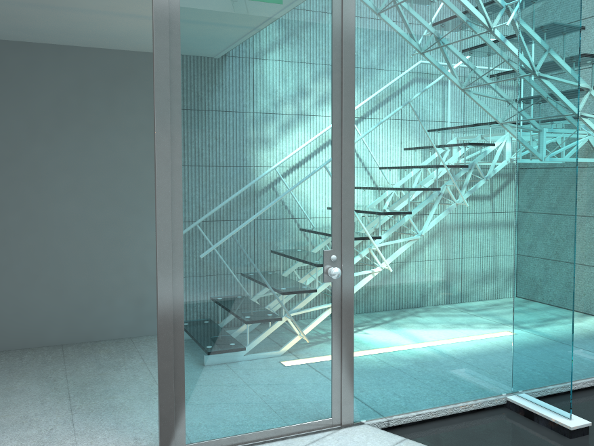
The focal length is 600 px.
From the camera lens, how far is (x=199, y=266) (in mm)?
2423

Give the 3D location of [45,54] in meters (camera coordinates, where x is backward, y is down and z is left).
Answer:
(-3.95, -1.10, 1.65)

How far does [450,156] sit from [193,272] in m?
1.34

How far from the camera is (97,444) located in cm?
257

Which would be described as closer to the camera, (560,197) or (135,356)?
(560,197)

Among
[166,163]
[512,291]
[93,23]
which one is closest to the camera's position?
[166,163]

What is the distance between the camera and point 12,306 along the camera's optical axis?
13.1ft

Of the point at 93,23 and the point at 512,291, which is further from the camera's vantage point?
the point at 93,23

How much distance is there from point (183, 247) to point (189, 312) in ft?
0.86

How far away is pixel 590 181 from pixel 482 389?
1.28 m

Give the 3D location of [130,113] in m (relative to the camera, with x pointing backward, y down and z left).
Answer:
(-4.19, -0.76, 1.16)

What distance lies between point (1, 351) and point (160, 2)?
109 inches

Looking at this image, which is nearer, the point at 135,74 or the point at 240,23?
the point at 240,23

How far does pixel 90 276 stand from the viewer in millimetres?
4157

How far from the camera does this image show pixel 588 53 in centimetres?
317

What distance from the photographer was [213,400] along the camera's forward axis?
2484 millimetres

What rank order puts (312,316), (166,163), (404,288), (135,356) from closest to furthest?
(166,163) → (312,316) → (404,288) → (135,356)

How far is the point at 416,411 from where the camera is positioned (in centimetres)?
288

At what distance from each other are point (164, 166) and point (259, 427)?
3.83 ft

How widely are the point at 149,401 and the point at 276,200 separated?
1297 mm

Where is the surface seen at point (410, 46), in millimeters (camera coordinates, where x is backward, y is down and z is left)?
(-2735, -811, -520)

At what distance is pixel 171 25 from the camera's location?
231cm

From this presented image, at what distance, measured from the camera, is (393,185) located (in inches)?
108
